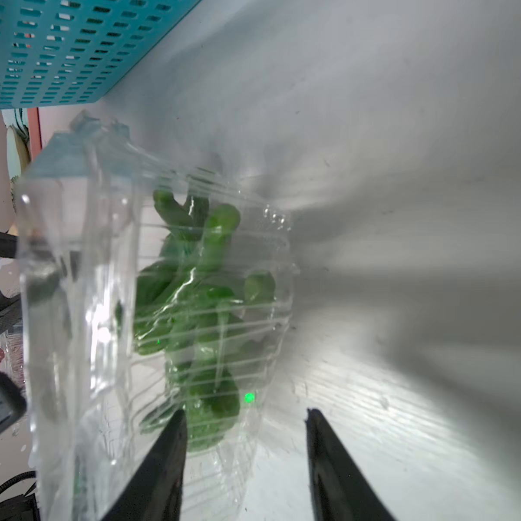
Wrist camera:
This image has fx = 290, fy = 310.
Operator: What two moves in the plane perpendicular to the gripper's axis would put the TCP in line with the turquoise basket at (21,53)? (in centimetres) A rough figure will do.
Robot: 13 centimetres to the left, then 11 centimetres up.
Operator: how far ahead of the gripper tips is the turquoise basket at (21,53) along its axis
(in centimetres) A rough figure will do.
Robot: 13 centimetres.
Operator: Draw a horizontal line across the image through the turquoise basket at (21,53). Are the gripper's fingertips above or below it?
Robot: Below.
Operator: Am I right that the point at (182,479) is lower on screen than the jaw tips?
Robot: Yes.
